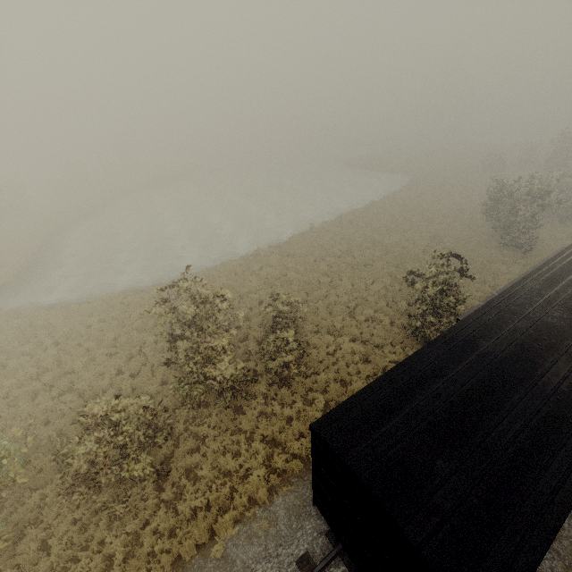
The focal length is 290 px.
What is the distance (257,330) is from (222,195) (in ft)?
114

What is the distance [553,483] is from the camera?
15.4 ft

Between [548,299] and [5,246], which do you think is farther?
[5,246]

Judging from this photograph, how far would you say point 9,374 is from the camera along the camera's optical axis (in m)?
14.6

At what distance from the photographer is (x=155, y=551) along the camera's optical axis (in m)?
8.41

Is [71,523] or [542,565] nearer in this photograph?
[542,565]

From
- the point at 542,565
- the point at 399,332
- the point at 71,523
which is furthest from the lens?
the point at 399,332

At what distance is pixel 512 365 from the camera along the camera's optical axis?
21.4ft

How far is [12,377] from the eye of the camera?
14.6 m

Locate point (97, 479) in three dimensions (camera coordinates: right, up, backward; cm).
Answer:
(-576, -592, -875)

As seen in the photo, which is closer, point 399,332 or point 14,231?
point 399,332

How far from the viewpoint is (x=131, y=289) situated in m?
21.8

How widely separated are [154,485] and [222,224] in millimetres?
27657

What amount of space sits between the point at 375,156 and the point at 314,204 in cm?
3238

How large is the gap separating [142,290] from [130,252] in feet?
29.0

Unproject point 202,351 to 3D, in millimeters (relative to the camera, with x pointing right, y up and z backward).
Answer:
(-3257, -2561, -11148)

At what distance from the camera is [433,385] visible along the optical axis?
6.27 m

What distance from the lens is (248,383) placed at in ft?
43.2

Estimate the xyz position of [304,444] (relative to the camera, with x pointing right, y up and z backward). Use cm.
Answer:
(67, -579, -1045)

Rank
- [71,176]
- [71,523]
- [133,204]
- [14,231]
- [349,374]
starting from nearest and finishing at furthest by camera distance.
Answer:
[71,523] → [349,374] → [14,231] → [133,204] → [71,176]

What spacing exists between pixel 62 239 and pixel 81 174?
2583cm
